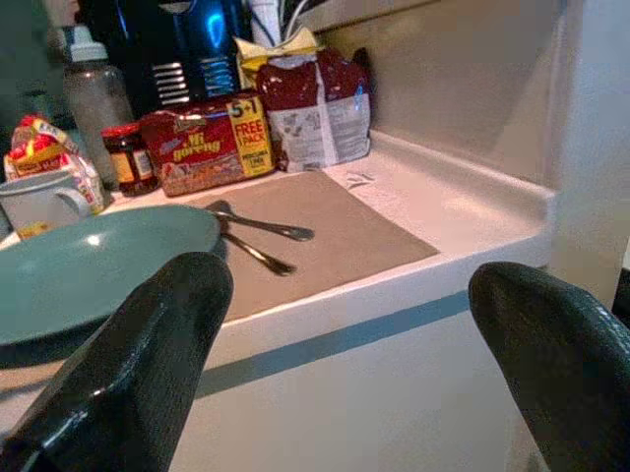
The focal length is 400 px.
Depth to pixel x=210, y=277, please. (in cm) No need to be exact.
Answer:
9 cm
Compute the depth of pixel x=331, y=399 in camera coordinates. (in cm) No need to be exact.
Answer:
36 cm
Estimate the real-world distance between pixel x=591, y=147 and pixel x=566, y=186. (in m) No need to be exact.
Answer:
0.04 m
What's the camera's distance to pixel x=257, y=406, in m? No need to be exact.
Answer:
0.33 m
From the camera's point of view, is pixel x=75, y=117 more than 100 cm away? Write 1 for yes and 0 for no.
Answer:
0
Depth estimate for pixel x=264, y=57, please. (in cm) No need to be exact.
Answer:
67 cm
